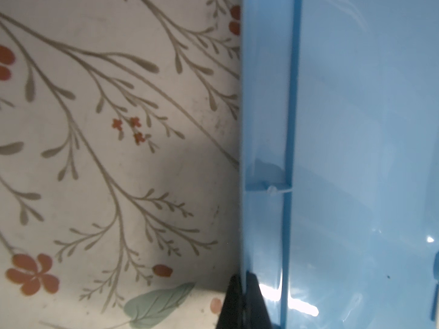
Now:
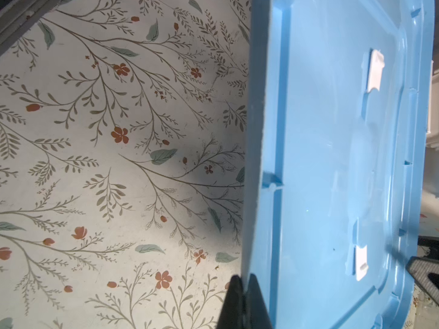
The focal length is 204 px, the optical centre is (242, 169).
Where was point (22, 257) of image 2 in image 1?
out of view
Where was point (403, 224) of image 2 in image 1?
out of view
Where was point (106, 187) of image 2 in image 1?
out of view
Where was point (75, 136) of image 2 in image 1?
out of view
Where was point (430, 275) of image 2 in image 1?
moved
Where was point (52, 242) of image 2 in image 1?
out of view
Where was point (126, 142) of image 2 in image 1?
[53, 291]
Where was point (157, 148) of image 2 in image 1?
[140, 291]
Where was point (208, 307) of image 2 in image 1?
out of view
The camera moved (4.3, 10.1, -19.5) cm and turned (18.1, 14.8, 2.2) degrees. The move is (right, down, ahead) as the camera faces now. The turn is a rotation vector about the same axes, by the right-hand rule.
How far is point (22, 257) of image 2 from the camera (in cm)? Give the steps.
Same point in image 1: out of view, so can't triangulate
Depth ~ 19.1 cm
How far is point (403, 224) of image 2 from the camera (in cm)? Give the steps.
Same point in image 1: out of view, so can't triangulate
Depth ~ 20.4 cm
